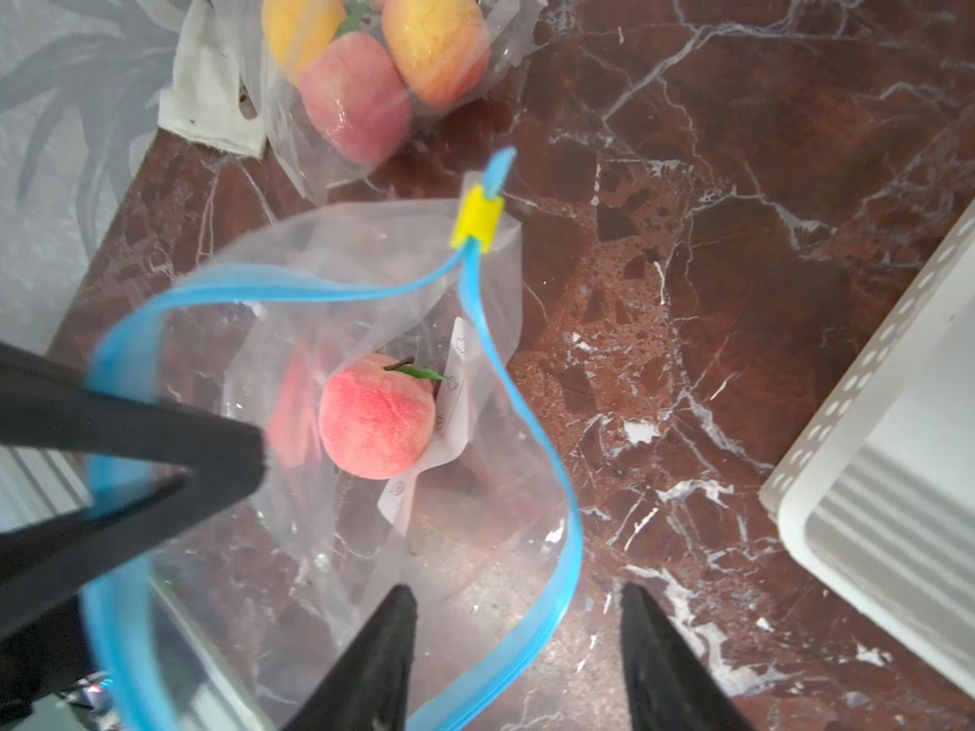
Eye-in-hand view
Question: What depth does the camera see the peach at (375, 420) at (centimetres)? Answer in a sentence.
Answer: The depth at the peach at (375, 420) is 24.0 cm.

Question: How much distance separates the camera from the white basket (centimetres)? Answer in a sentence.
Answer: The white basket sits 21.9 cm from the camera.

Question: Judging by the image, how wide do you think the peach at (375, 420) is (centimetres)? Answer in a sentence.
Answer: The peach at (375, 420) has a width of 7.0 cm.

